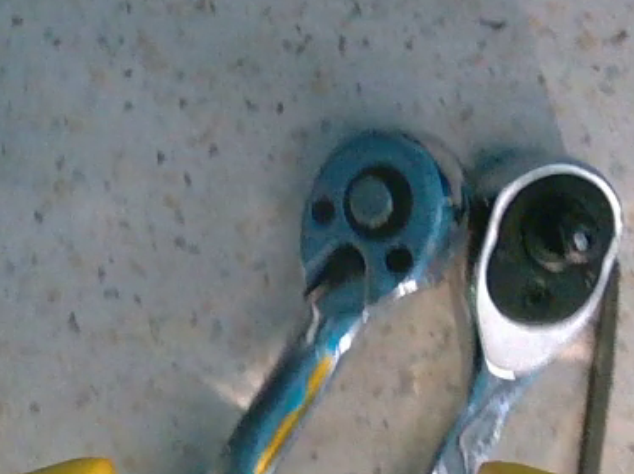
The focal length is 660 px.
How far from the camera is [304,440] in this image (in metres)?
0.142

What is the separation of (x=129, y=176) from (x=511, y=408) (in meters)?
0.094

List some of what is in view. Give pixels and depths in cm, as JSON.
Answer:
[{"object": "green-handled ratchet", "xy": [548, 256], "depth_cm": 11.9}, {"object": "red-handled ratchet", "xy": [361, 214], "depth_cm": 11.4}]

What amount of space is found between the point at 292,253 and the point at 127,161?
0.121ft

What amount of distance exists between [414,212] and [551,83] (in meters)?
0.043

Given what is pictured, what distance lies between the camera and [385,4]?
125mm

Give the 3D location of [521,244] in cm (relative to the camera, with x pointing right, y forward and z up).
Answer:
(3.6, 11.9, -0.1)

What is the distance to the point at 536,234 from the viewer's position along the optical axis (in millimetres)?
118

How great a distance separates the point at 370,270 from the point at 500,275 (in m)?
0.024

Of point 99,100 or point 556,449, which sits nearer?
point 99,100

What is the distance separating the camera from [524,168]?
0.121 metres

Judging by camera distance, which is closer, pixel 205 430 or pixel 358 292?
pixel 358 292

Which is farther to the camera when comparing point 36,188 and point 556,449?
point 556,449

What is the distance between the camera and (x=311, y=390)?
0.414ft

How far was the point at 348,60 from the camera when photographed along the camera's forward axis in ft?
0.415

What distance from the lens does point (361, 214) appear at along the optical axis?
0.114 meters

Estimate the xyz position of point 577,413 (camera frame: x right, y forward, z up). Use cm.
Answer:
(5.7, 14.5, -3.9)

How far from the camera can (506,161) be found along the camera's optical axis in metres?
0.129
